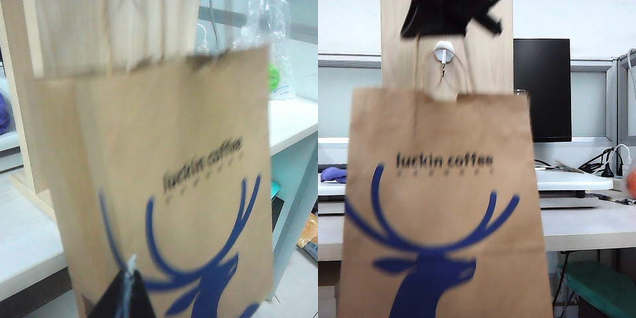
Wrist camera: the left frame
how do i move the hand so it points straight at the board located at (108, 33), left/right and up/down
Use centimetres. -> 3.7 cm left; 4.8 cm up
How much farther forward along the approach axis is the board located at (108, 33) than the fingertips, in centimetres? -> 21.8 cm
